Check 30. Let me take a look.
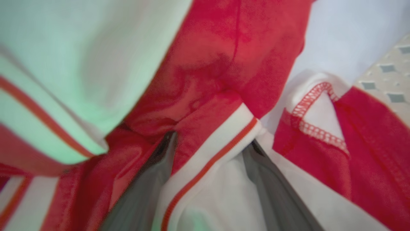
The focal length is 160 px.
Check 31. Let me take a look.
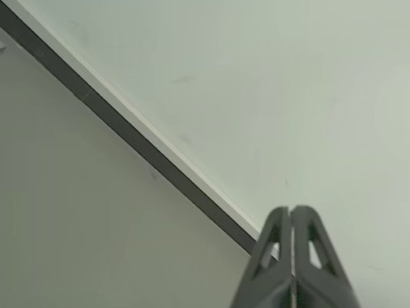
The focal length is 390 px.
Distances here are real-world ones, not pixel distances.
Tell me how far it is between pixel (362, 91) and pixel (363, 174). about 6.5 inches
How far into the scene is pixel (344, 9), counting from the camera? about 23.4 inches
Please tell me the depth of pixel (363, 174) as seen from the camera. about 27.9 inches
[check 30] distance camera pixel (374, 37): about 6.3 inches
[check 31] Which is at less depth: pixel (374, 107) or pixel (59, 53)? pixel (374, 107)
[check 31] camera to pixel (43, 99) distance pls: about 29.9 inches
